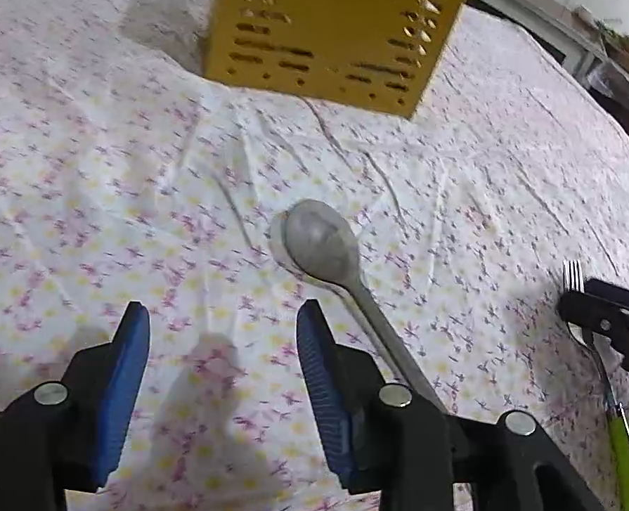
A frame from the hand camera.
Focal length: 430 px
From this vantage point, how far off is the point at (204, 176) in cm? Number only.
20.0

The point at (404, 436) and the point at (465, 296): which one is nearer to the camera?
point at (404, 436)

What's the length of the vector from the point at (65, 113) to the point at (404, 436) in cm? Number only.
22.0

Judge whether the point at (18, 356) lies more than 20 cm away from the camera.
no

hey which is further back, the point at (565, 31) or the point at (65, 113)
point at (565, 31)

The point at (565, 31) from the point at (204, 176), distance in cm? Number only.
117.0

